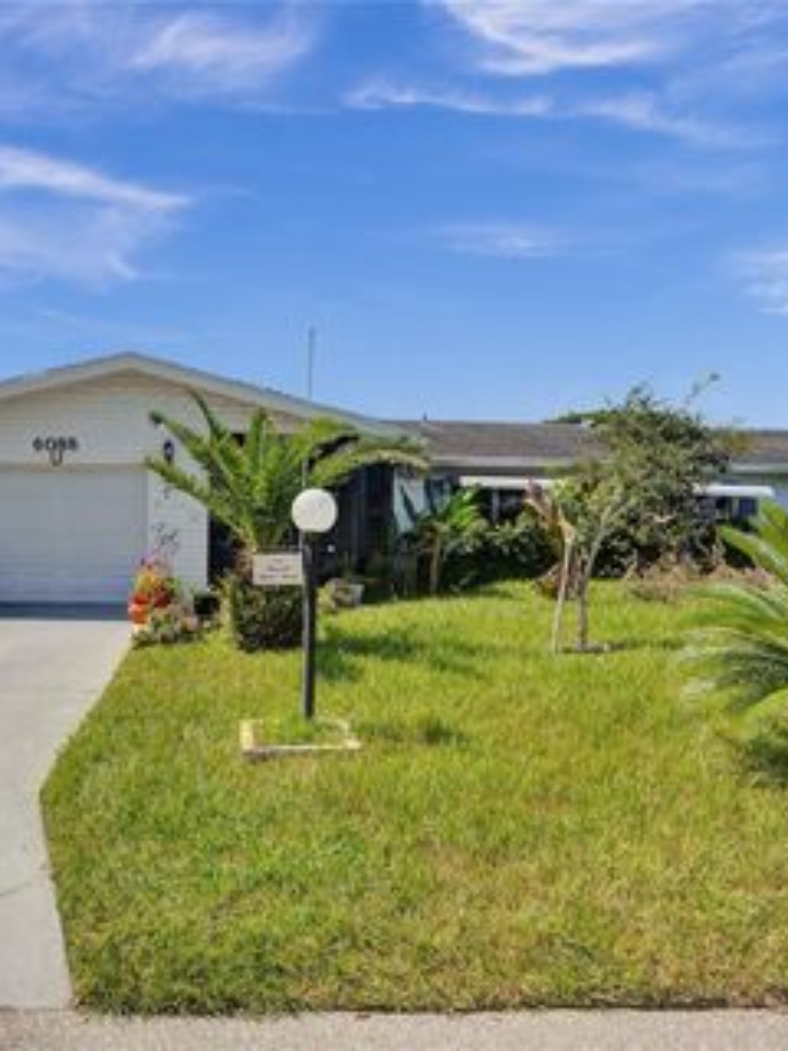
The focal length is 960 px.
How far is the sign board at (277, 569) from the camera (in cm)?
684.8
